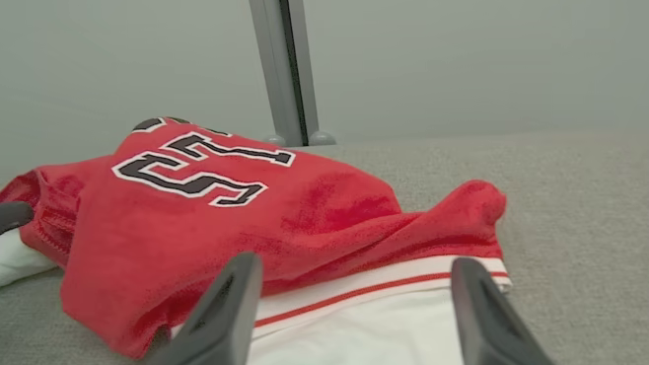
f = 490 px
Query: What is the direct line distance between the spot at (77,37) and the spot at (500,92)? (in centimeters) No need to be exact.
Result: Around 56 cm
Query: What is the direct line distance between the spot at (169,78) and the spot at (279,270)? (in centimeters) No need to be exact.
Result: Around 54 cm
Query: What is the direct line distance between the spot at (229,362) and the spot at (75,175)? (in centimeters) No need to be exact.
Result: Around 21 cm
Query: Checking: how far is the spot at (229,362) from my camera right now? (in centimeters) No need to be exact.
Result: Around 8 cm
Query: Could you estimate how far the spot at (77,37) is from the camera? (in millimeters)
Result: Around 676 mm
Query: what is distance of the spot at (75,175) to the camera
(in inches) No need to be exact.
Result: Around 10 in
